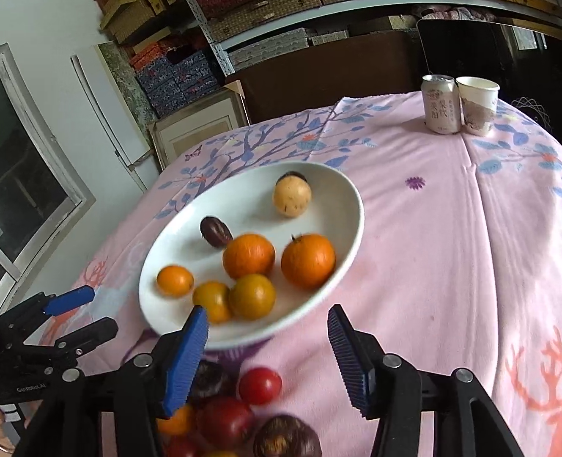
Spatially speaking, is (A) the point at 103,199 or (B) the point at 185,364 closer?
(B) the point at 185,364

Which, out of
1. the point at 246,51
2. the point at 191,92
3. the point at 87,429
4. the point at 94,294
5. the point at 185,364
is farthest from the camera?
the point at 191,92

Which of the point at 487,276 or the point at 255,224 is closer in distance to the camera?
the point at 487,276

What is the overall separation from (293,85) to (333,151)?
861 millimetres

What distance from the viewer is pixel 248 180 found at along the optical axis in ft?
1.179

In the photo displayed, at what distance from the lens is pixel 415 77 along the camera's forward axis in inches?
34.20

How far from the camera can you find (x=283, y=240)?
276mm

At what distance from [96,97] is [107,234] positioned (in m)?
0.795

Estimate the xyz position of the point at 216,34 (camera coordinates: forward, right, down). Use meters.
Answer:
(0.980, -0.296, -0.947)

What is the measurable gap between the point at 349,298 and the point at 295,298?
0.148ft

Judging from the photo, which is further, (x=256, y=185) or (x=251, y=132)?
(x=251, y=132)

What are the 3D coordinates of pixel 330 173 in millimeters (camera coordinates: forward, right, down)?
(285, 55, -62)

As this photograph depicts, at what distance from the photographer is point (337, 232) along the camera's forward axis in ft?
0.794

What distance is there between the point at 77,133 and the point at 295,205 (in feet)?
4.594

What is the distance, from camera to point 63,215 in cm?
101.9

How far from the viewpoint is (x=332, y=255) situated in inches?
7.68

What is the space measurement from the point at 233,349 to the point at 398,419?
6.93 inches

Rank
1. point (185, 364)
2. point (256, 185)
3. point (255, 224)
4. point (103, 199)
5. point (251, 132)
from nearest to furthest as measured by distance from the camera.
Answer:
point (185, 364) → point (255, 224) → point (256, 185) → point (251, 132) → point (103, 199)

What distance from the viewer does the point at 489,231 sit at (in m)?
0.189

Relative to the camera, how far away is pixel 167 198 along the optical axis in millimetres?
499

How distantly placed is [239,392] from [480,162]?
0.369 metres

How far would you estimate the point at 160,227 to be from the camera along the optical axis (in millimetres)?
417

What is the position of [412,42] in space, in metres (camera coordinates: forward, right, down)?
(0.778, 0.552, -0.781)
